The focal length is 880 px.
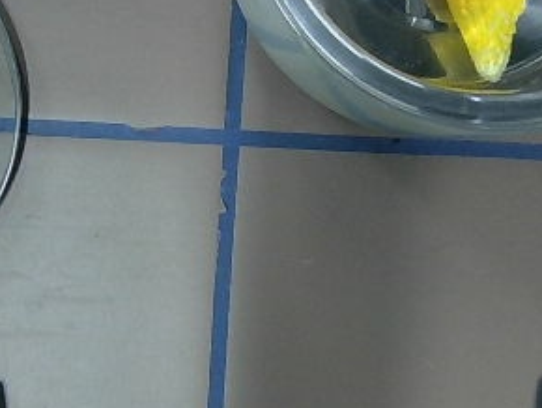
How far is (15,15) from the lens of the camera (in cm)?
50.5

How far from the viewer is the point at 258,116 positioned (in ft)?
1.71

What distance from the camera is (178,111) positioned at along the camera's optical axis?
1.697 ft

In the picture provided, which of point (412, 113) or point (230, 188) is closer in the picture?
point (412, 113)

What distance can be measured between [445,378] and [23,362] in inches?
10.17

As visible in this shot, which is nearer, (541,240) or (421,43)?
(421,43)

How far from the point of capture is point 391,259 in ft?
1.76

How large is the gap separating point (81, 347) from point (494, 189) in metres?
0.27

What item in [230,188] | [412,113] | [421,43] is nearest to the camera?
[412,113]

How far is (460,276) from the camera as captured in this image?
0.54 meters

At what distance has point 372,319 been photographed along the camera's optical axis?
0.54 meters

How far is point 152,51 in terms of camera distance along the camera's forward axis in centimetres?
51.2

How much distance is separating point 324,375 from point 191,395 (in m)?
0.08

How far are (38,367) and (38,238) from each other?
0.261 feet

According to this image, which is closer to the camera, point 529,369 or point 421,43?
point 421,43

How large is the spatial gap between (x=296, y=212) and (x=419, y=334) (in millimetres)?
106

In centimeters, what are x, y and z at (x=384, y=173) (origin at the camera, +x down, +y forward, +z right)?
(-1.9, 52.9, 6.7)

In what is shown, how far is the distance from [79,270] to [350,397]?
183 millimetres

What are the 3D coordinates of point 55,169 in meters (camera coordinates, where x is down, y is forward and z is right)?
(-0.021, 0.516, -0.129)

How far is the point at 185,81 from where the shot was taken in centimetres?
51.5

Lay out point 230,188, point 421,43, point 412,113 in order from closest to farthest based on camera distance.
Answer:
1. point 412,113
2. point 421,43
3. point 230,188

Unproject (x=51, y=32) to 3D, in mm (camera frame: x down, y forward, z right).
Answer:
(-101, 507, -130)

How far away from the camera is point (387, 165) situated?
0.53 meters
